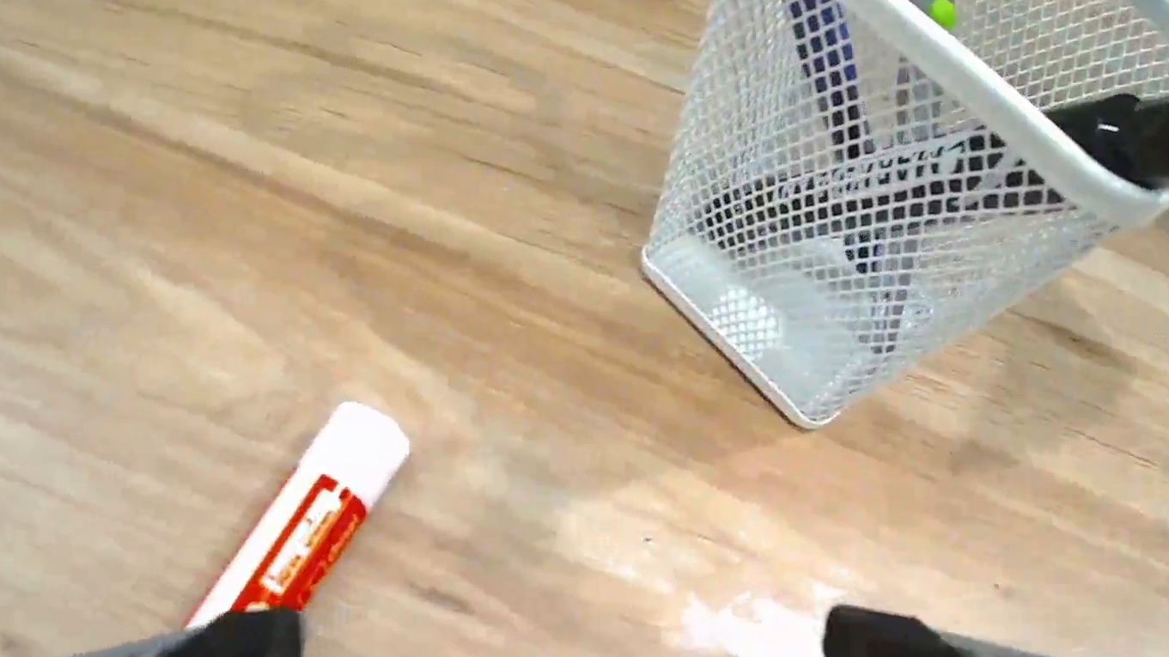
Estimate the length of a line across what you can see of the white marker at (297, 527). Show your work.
Physical span ≈ 1.7 cm
Endpoints: (268, 507), (339, 556)
Span in the image = sqrt((339 - 268)^2 + (556 - 507)^2) = 86 px
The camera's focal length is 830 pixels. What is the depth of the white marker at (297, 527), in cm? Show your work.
Depth = focal length * physical span / span in the image = 830 * 1.7 / 86 = 16.4 cm
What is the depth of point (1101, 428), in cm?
25.4
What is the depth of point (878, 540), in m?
0.211
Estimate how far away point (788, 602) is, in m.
0.196
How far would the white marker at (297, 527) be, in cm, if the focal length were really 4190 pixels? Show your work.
Depth = focal length * physical span / span in the image = 4190 * 1.7 / 86 = 82.8 cm
